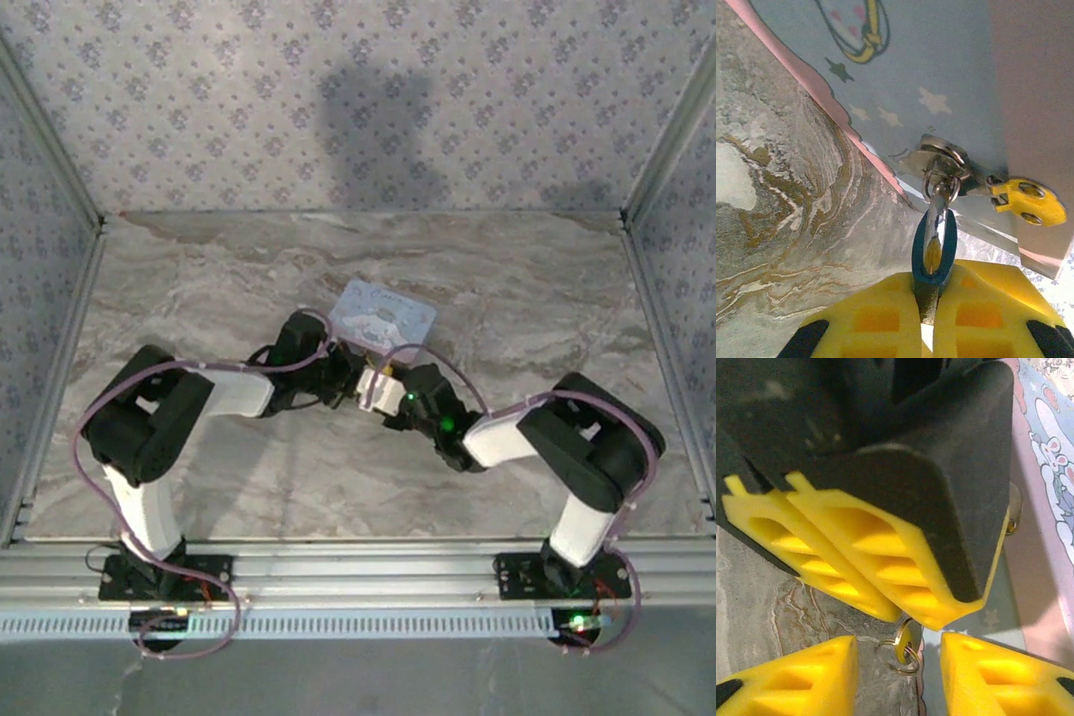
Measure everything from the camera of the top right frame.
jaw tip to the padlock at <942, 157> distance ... 4.4 centimetres.
